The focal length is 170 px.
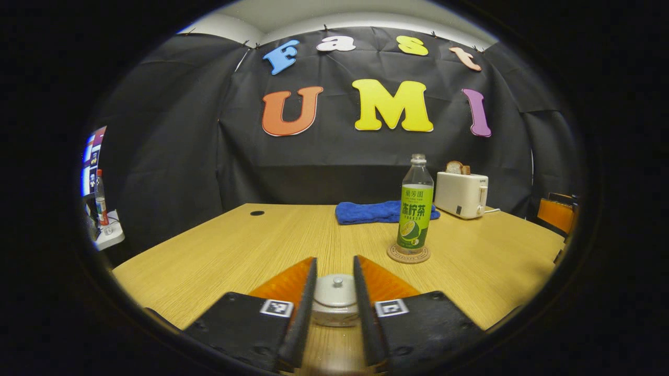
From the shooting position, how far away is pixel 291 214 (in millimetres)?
557

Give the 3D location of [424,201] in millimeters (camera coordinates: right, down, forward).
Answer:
(149, 19, 248)

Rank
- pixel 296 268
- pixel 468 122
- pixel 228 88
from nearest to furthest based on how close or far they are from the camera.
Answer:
1. pixel 296 268
2. pixel 468 122
3. pixel 228 88

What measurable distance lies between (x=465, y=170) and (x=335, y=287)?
586 mm

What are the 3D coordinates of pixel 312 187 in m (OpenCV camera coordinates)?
(-0.094, -0.019, 0.699)

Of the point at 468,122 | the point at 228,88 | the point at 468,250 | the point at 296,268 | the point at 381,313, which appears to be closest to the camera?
the point at 381,313

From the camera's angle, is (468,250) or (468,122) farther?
(468,122)

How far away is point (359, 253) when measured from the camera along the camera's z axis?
0.988 ft

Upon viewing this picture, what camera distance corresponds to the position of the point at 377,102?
61.2cm

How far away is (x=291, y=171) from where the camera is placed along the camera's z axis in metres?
0.699

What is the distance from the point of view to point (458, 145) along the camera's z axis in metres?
0.565

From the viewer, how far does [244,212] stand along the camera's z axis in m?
0.554

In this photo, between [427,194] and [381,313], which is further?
[427,194]

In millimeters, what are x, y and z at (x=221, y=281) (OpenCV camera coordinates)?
(-172, 157, 174)

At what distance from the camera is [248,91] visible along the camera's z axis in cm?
69.9

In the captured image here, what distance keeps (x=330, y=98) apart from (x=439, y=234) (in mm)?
731

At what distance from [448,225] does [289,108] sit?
83.8 cm

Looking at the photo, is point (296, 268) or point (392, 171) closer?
point (296, 268)

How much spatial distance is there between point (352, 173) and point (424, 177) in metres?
0.424

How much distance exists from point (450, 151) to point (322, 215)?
61.7 centimetres

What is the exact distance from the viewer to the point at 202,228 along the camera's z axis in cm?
35.7

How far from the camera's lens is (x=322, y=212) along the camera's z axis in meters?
0.585

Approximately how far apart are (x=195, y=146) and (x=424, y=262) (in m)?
0.993
